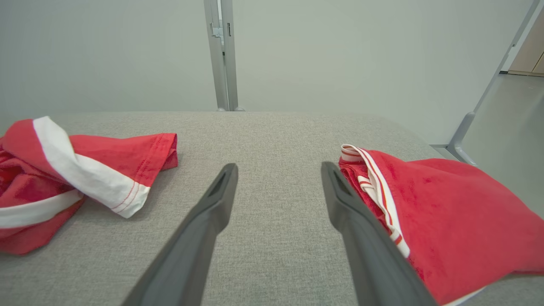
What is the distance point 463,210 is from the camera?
0.661 feet

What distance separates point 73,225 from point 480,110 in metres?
1.230

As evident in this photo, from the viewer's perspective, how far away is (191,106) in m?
0.739

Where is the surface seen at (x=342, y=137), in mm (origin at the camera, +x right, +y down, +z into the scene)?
(121, -24, 353)

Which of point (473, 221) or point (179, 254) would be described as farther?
point (473, 221)

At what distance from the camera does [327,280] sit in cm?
16.8

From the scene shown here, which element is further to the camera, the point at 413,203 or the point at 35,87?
the point at 35,87

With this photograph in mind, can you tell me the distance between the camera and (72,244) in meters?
0.179

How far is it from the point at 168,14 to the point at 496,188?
2.566 feet

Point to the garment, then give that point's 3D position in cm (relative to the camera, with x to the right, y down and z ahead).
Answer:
(64, 179), at (-16.9, 2.3, 16.7)

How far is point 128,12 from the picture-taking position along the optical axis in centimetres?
57.1

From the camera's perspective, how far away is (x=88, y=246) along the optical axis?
7.01 inches

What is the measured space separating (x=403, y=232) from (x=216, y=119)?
0.332 meters

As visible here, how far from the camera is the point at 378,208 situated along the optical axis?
0.692 ft

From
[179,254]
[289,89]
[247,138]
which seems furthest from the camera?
[289,89]

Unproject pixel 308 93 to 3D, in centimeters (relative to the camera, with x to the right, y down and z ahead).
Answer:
(13.5, -20.5, 74.4)

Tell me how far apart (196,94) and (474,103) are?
1.080 meters

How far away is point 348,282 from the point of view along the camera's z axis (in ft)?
0.550
